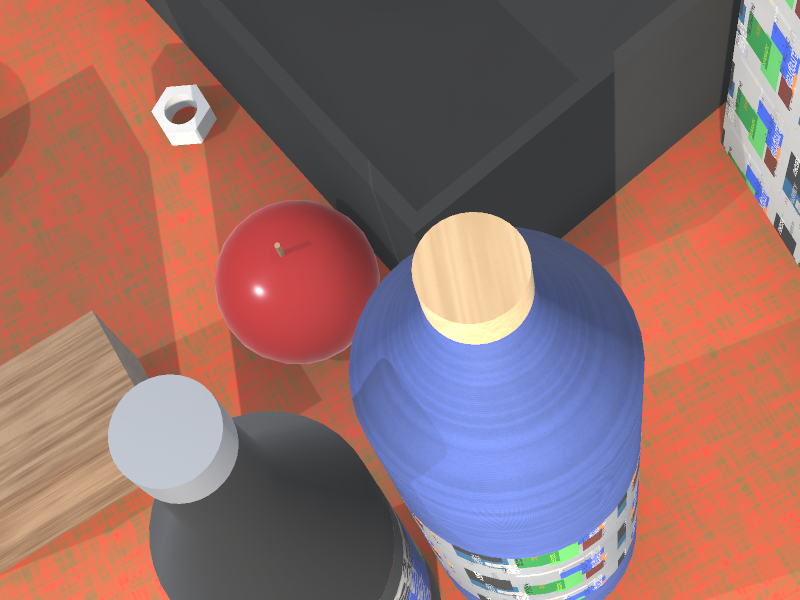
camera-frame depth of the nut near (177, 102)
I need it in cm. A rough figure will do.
76
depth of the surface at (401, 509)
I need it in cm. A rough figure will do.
68
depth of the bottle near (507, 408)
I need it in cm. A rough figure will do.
41
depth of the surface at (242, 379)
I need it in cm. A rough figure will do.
71
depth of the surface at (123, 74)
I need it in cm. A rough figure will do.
78
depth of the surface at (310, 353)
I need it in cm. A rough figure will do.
67
